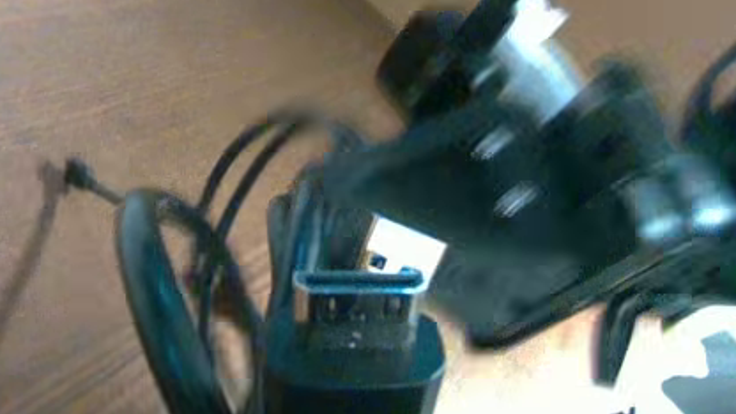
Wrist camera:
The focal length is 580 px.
Estimate the camera's range to the black USB plug at pixel x=351, y=368. Tell me briefly. Somewhere near 66 millimeters.
Estimate the distance that separates the black USB plug at pixel x=351, y=368 and the spot at x=75, y=103. Tell me briefly. Close to 401 millimeters.
How far from the camera would you say the spot at x=565, y=190 is? Tell me briefly. 181 millimeters or so.
From this vantage point, how far off is the spot at x=360, y=64? Tell me briefly. Maybe 735 millimeters.
